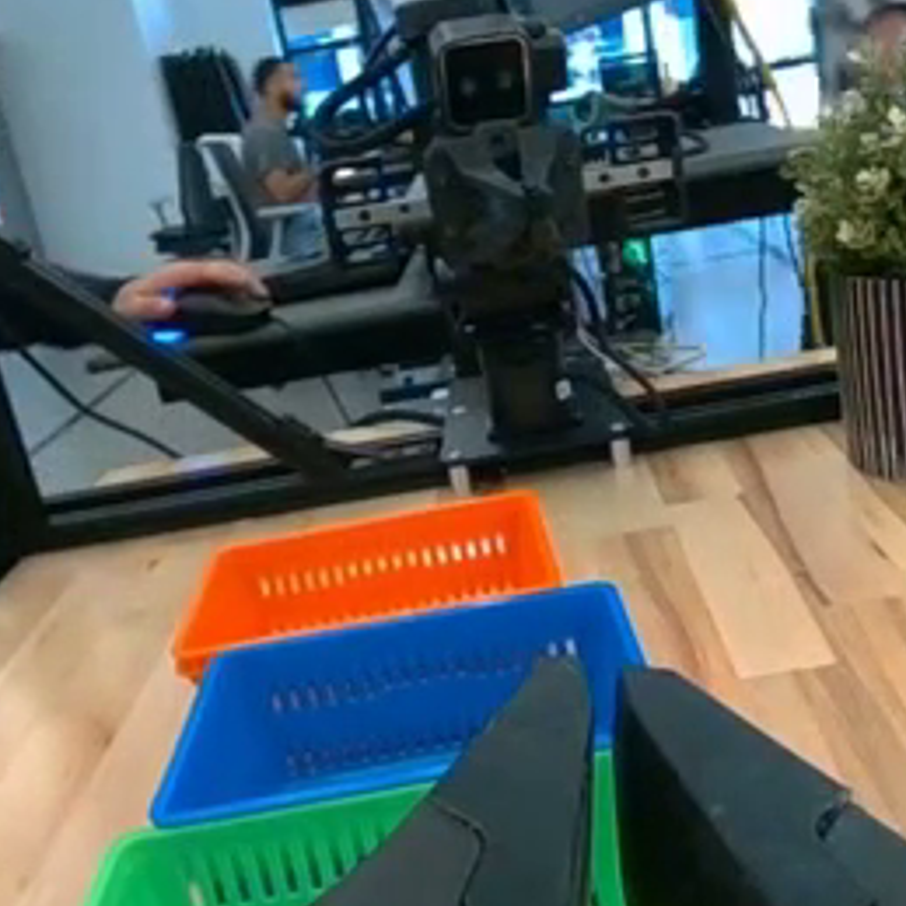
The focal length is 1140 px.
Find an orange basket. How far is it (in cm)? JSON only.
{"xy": [376, 568], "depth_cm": 49.4}
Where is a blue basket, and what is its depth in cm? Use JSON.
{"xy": [337, 711], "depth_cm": 41.6}
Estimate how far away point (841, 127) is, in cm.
59.5
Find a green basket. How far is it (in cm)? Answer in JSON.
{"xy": [218, 879], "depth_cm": 31.5}
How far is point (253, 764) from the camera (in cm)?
41.4
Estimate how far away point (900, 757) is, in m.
0.405
